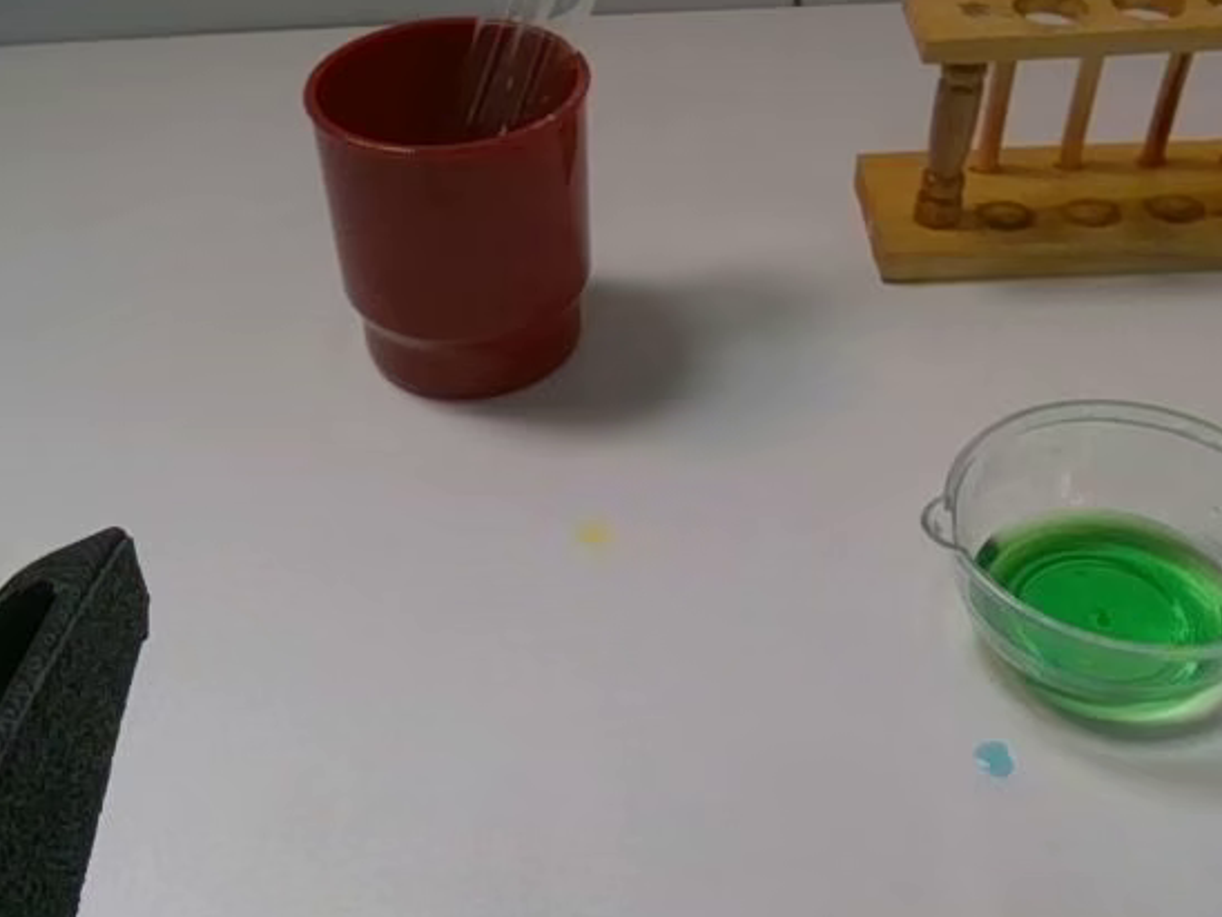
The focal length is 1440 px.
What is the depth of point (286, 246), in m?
0.51
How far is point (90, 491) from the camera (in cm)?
42.6
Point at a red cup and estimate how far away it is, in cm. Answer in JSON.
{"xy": [453, 210], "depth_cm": 39.9}
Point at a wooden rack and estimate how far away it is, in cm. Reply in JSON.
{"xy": [988, 210], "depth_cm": 49.7}
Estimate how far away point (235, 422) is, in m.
0.45
